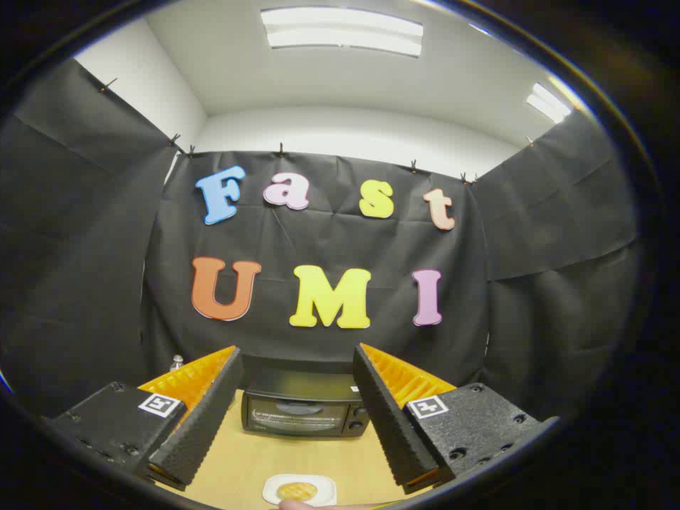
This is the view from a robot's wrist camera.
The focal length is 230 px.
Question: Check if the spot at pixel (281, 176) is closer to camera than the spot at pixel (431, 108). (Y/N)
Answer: Y.

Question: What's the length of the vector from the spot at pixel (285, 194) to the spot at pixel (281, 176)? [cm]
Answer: About 12.6 cm.

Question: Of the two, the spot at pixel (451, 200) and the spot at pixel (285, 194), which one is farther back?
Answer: The spot at pixel (451, 200).

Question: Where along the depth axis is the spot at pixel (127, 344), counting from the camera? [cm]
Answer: About 56.0 cm.

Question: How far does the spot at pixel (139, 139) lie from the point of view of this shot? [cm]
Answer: About 61.2 cm.

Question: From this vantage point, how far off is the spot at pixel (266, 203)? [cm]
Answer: About 103.8 cm.

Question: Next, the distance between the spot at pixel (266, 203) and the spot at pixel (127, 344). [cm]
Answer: About 102.1 cm.

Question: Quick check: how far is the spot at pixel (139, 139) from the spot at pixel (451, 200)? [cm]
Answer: About 178.9 cm.

